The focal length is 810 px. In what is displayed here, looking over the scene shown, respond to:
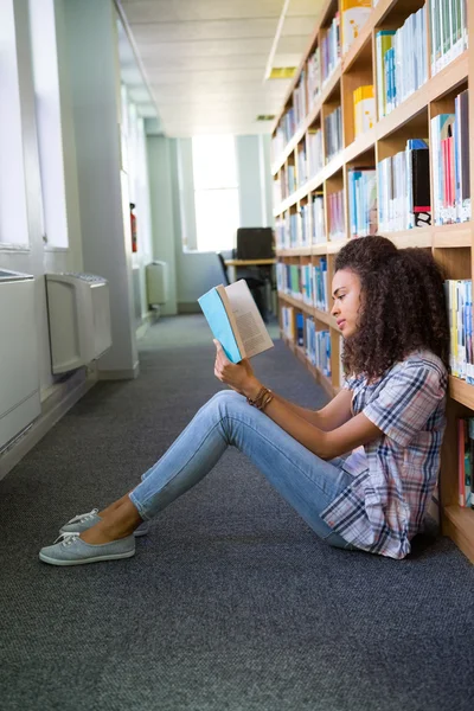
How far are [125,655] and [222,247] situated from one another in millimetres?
10646

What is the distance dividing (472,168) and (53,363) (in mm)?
2765

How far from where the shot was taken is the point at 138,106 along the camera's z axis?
9453mm

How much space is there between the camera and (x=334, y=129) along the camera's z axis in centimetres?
376

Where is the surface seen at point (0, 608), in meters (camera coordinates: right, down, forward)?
(-0.52, 0.56, 1.79)

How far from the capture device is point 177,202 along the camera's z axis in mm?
11734

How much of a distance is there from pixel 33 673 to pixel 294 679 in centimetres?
47

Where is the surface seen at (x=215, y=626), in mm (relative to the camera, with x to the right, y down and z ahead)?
(-44, 543, 1633)

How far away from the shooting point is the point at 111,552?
2.00m

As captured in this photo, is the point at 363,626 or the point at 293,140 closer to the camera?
the point at 363,626

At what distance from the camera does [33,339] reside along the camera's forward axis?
2896 millimetres

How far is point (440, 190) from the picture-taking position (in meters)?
1.97

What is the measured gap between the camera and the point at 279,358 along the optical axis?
613 cm

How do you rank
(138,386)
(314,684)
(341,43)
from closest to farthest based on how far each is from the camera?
(314,684) < (341,43) < (138,386)

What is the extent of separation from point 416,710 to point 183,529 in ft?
3.53

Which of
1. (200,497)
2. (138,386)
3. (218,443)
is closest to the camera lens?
(218,443)

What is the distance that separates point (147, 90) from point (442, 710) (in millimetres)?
7753

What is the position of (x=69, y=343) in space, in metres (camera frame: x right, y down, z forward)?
(-0.84, -0.06, 4.10)

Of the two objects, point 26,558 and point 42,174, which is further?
point 42,174

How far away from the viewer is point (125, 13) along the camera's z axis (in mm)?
5629

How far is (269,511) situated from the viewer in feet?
7.89

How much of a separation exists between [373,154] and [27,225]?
5.02 ft
